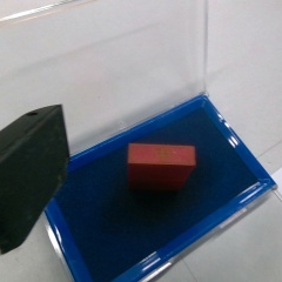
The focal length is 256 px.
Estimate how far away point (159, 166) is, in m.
0.125
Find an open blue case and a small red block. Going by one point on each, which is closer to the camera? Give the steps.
Open blue case: at (210, 205), depth ≈ 15.7 cm
Small red block: at (161, 166), depth ≈ 12.5 cm
Comparison: 12.5 < 15.7
Closer: small red block
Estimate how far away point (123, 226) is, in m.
0.146
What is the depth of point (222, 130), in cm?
18.2
